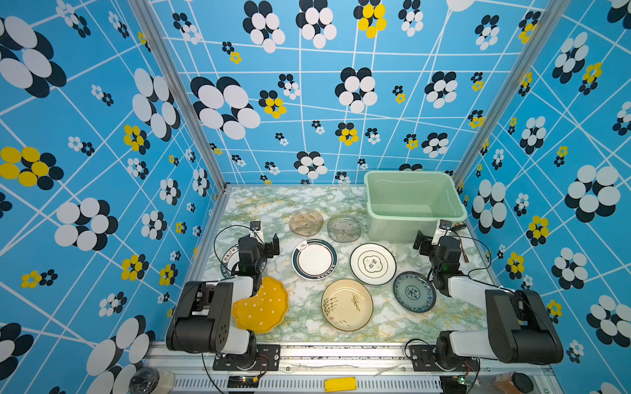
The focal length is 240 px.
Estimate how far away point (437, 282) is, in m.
0.691
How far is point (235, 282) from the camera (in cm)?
58.1
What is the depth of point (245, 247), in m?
0.712
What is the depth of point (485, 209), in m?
1.042
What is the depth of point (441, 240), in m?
0.721
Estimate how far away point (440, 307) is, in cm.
84.7
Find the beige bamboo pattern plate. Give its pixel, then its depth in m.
(347, 304), 0.855 m
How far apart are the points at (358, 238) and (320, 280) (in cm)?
24.1
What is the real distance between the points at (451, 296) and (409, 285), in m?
0.250
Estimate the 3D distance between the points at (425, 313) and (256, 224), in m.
0.652
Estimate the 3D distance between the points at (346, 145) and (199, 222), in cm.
75.4
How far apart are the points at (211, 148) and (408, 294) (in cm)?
102.4
